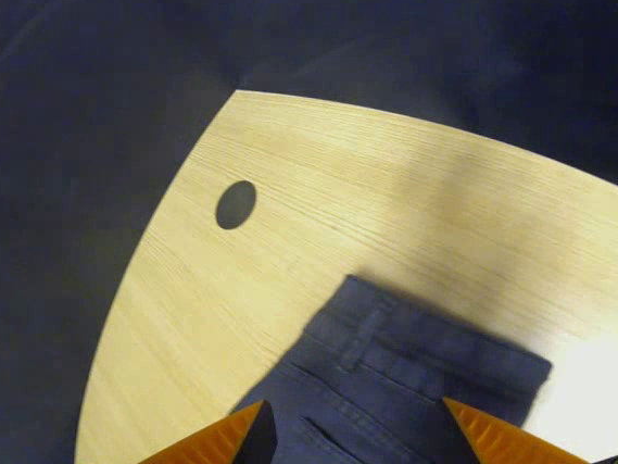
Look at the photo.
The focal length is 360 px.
table pixel	<470, 224>
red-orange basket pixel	Not in this picture
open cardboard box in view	No
true distance the jeans located at <383, 396> to the spot at <386, 145>	215 millimeters
